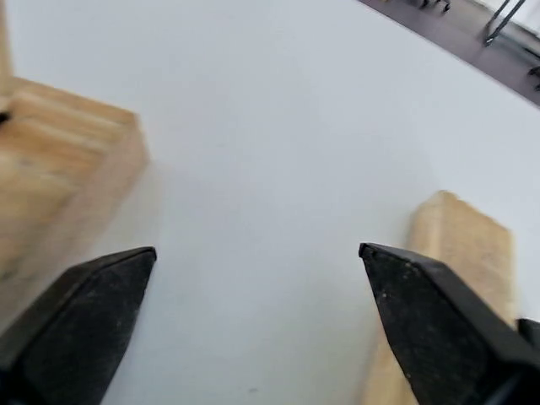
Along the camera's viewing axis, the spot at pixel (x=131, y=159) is 11.6 cm out.
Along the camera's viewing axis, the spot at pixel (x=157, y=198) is 11.9 cm out.
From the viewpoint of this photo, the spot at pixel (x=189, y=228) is 11.5 cm away.
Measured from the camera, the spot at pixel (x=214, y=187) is 12.9 cm away.
